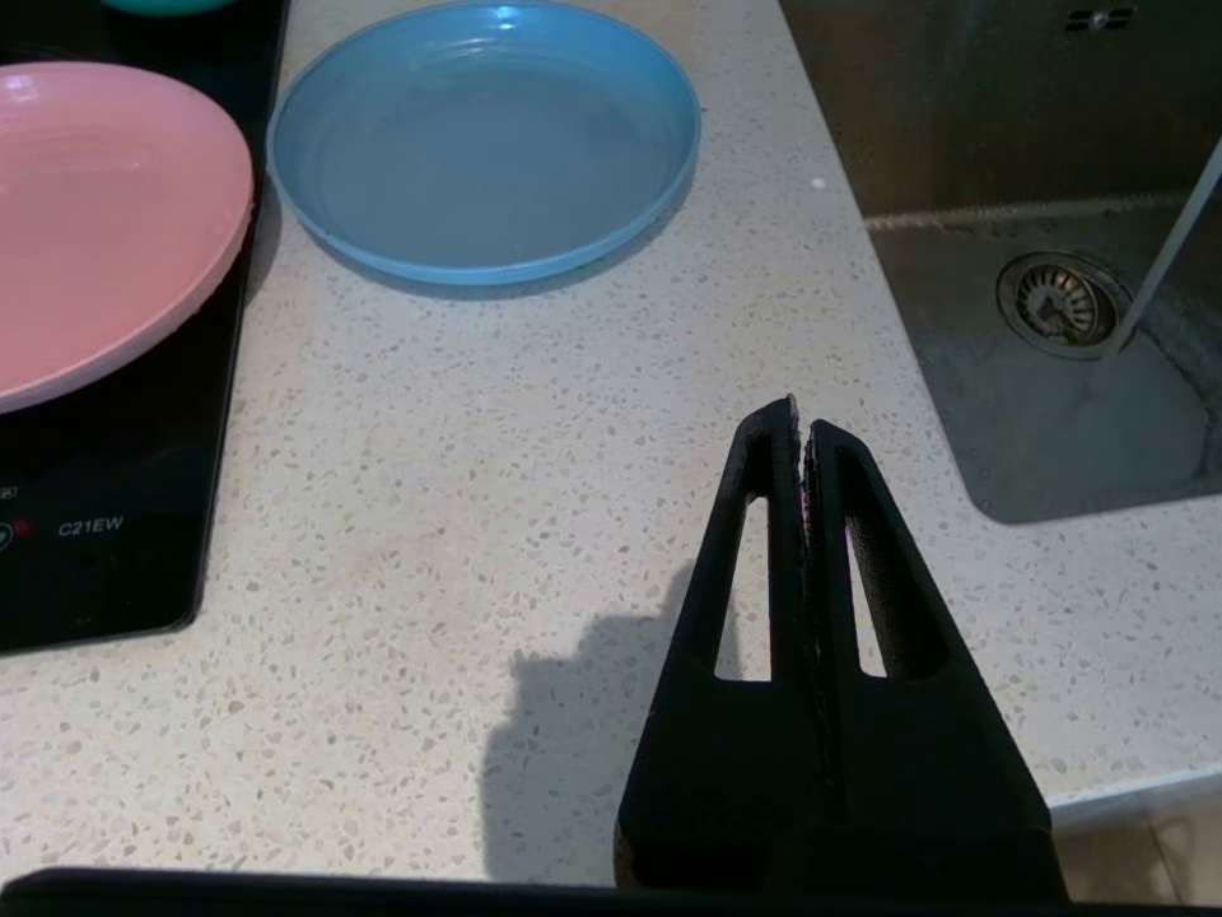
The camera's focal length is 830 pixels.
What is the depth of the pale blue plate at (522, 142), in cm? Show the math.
Real size ≈ 18.9 cm
Opposite edges: (268, 148), (698, 139)
Apparent size = √((698 − 268)² + (148 − 139)²) = 430 px
Depth = focal length × real size / apparent size = 830 × 18.9 / 430 = 36.5 cm
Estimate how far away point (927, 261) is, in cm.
68.8
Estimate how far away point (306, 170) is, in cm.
36.5
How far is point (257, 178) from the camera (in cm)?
37.4
